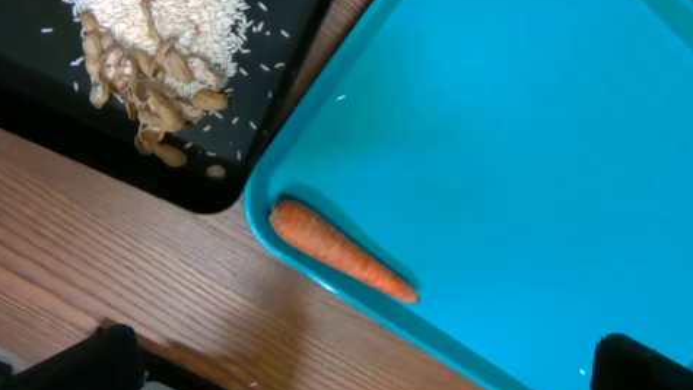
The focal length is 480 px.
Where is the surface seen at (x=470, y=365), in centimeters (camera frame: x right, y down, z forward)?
(10.1, 13.9, 38.4)

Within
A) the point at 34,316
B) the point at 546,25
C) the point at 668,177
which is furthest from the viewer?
the point at 34,316

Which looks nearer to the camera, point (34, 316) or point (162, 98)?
point (162, 98)

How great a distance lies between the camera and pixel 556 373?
39.9 cm

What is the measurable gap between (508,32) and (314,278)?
215 mm

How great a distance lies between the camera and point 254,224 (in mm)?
331

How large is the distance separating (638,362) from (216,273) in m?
0.321

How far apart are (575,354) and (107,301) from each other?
38.0cm

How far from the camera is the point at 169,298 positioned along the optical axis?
1.210 feet

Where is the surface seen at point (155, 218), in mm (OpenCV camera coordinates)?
(-137, 17, 346)

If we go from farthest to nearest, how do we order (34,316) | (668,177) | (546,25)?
(34,316) > (668,177) > (546,25)

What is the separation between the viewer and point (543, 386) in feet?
1.325

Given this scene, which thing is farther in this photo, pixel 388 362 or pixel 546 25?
pixel 388 362

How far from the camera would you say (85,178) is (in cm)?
33.5

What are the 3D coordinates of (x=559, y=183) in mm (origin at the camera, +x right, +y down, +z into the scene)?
(156, -9, 340)

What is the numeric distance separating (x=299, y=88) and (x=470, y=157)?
0.128 m

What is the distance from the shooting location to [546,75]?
31.3 cm

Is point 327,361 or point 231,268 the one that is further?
point 327,361

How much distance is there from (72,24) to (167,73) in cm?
6.5

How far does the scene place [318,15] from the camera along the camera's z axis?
0.965 ft

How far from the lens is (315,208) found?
1.127ft

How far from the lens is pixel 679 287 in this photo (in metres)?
0.372

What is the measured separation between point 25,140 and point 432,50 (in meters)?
0.279
